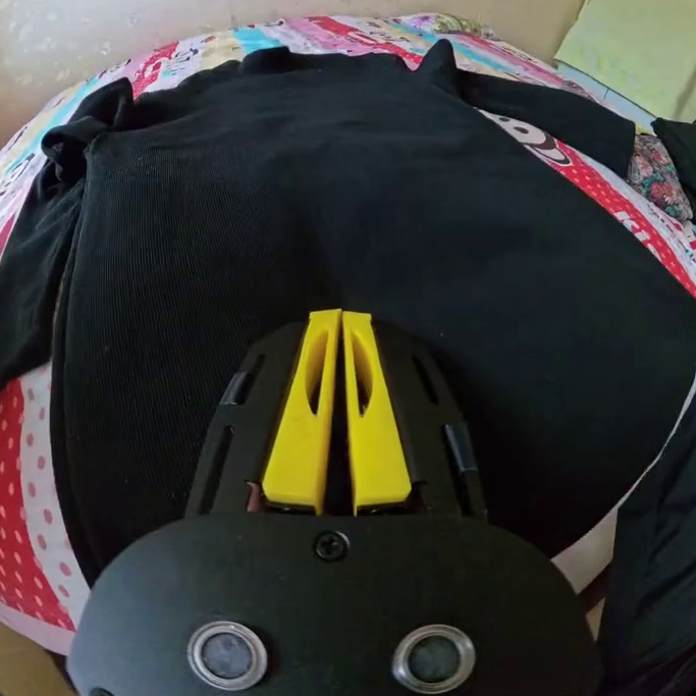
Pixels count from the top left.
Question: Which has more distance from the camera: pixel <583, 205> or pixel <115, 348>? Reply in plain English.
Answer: In terms of distance to the camera, between pixel <115, 348> and pixel <583, 205> the larger belongs to pixel <583, 205>.

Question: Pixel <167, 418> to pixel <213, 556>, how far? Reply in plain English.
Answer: The 3D distance between pixel <167, 418> and pixel <213, 556> comes to 10.4 cm.

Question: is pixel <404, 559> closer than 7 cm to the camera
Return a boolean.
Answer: true

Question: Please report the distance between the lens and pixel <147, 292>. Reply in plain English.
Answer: By my estimate, pixel <147, 292> is 14.9 cm from the camera.

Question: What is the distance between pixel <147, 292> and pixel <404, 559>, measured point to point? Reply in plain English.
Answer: Pixel <147, 292> and pixel <404, 559> sit about 18.3 cm from each other.

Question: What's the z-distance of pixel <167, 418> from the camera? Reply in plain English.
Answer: Pixel <167, 418> has a depth from the camera of 12.7 cm.

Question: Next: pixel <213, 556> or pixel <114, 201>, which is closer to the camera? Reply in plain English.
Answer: Looking at pixel <213, 556> and pixel <114, 201>, the camera sits closer to pixel <213, 556>.

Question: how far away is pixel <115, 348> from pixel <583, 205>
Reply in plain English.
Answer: The estimated distance from pixel <115, 348> to pixel <583, 205> is 41.4 cm.

